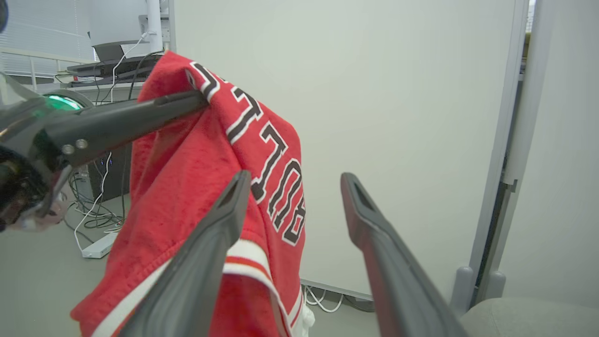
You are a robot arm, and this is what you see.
For this photo, is point (186,161) or point (484,269) closer to the camera? -> It's point (186,161).
whats closer to the camera point (350,249) or point (497,48) -> Point (497,48) is the nearer one.
Checking: how far is point (378,110) from my camera right now? Report lengths in inches. -> The camera is 24.0 inches from point (378,110).
